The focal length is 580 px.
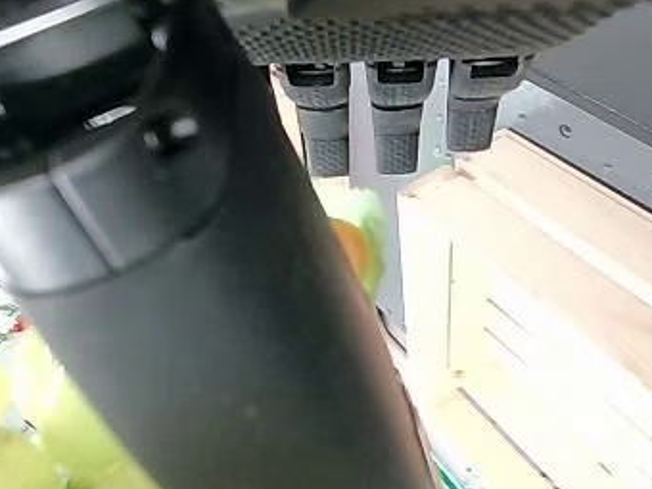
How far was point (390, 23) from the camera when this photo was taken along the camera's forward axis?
0.08m

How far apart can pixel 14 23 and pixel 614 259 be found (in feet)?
1.51

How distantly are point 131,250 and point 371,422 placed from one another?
3.3 cm

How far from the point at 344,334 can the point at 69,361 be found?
1.04 inches

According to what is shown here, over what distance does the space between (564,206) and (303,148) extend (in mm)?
373

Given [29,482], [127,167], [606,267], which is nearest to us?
[127,167]

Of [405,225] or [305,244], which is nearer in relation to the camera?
[305,244]

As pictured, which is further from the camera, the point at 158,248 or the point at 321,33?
the point at 321,33

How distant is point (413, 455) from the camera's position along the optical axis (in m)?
0.07

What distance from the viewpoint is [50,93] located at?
0.163 feet

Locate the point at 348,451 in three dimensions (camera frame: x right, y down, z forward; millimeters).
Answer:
(2, 22, 63)

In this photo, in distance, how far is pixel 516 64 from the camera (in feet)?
0.39

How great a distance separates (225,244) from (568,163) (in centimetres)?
51.2

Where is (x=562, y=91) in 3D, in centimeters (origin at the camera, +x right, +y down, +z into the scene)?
(19.9, -13.0, 48.1)

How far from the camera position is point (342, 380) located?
0.199ft

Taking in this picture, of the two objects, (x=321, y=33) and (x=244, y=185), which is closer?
(x=244, y=185)

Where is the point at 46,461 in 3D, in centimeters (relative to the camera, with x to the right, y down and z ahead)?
(-3.6, 2.8, 7.6)

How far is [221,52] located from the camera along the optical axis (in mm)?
52

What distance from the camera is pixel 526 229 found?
1.540 feet

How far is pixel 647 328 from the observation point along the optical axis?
0.40 metres

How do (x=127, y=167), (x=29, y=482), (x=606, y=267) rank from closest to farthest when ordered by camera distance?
(x=127, y=167), (x=29, y=482), (x=606, y=267)

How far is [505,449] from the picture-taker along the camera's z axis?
75.8 cm
